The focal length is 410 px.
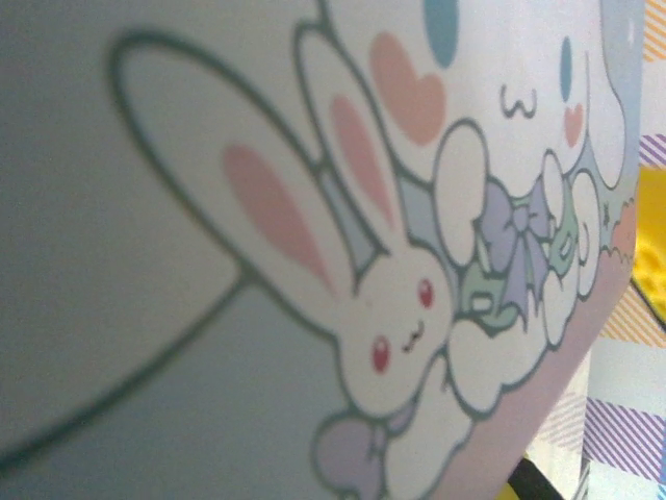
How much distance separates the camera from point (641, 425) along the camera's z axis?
1.717 ft

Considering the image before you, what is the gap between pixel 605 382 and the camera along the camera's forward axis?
54.6 centimetres

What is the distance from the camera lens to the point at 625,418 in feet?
1.75

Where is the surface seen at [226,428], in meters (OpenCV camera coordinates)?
(-0.009, 0.015, 0.036)

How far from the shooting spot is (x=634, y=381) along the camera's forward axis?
525 mm

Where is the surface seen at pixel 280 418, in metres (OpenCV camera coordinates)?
(-0.004, 0.016, 0.038)

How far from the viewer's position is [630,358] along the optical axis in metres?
0.53

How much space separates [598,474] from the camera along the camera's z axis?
1.832ft

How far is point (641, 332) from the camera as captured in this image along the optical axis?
0.52 metres

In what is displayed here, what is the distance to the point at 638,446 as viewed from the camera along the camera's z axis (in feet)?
1.73

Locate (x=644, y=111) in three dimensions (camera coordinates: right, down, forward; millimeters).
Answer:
(394, -173, 501)

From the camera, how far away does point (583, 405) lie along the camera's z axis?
49.3cm
